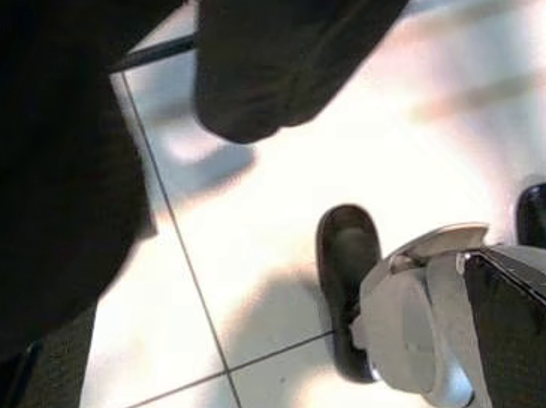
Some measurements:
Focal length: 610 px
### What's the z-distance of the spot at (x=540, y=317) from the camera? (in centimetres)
8.6 cm.

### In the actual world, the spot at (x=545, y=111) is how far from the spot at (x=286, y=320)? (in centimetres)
36.6 cm.

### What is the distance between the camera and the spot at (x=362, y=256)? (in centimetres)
62.3 cm.

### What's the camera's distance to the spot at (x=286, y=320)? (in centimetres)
63.5 cm.

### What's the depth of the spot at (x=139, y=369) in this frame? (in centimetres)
61.8 cm.

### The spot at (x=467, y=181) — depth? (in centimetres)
66.5 cm.

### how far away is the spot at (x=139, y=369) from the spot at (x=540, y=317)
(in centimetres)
57.9 cm.

